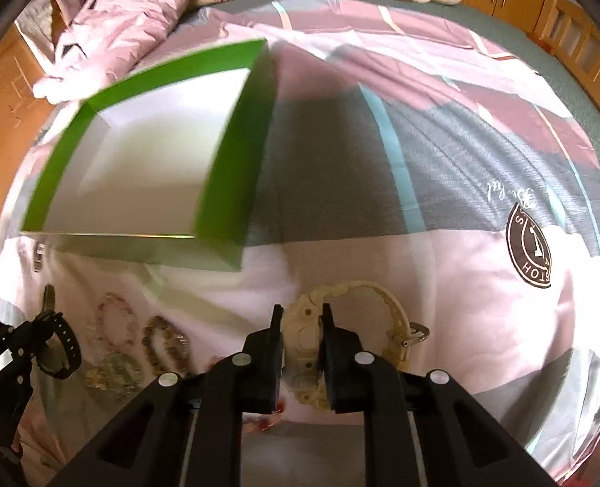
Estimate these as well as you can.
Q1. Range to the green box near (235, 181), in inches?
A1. 5.9 inches.

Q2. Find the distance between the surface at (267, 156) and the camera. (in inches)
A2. 8.2 inches.

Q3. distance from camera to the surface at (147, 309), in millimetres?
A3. 170 millimetres.

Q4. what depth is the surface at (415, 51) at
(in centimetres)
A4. 26.8 centimetres.

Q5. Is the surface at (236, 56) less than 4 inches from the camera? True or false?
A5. False.

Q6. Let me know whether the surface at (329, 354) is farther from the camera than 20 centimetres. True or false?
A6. False.

